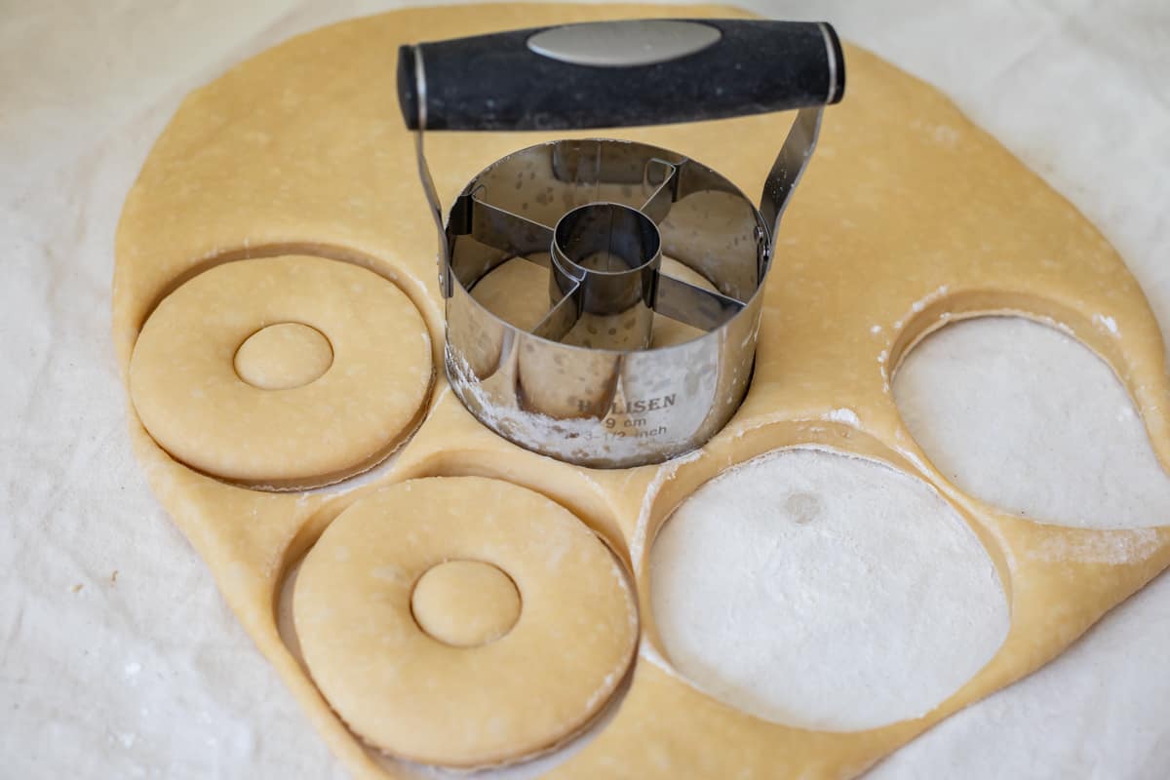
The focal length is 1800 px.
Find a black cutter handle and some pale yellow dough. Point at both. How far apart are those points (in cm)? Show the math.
Black cutter handle: at (615, 75), depth ≈ 44.7 cm
Pale yellow dough: at (443, 674), depth ≈ 43.9 cm
Difference across the image ≈ 15.4 cm
Depth difference = 44.7 − 43.9 = 0.8 cm
Straight-line distance = √(difference across the image² + depth difference²) = √(15.4² + 0.8²) = 15.4 cm
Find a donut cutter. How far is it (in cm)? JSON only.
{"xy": [612, 223], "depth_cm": 50.9}
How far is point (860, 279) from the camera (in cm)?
54.3
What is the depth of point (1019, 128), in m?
0.636
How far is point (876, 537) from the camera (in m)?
0.490
